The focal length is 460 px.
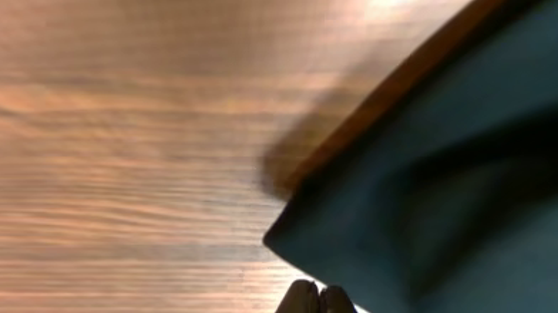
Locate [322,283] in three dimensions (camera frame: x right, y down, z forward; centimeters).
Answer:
(1.9, 5.5, 20.0)

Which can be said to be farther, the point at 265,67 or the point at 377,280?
the point at 377,280

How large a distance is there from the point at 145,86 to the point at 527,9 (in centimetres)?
13.4

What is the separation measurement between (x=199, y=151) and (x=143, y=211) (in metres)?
0.037

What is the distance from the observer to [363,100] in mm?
166

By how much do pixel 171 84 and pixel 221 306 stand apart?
106 mm

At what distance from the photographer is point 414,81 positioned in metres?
0.161

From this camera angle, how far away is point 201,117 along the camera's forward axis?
6.81 inches

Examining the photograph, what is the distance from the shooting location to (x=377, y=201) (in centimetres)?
18.1

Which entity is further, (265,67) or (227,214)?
(227,214)

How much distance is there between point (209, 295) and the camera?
0.696 feet

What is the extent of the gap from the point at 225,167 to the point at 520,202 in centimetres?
11.4

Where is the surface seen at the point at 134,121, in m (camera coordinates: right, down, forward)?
(-0.053, -0.013, 0.176)

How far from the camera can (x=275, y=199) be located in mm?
187

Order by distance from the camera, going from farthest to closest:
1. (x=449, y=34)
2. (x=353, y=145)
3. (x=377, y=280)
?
(x=377, y=280), (x=353, y=145), (x=449, y=34)

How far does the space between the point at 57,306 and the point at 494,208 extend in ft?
0.640

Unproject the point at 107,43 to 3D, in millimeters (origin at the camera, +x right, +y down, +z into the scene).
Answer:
(-58, -39, 163)

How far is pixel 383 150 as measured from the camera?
17.1 centimetres

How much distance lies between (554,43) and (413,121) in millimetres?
55

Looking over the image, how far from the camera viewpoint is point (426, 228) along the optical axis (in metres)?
0.181

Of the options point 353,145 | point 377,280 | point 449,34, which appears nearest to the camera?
point 449,34

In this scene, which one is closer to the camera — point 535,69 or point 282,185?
point 535,69

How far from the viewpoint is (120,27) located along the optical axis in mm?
160
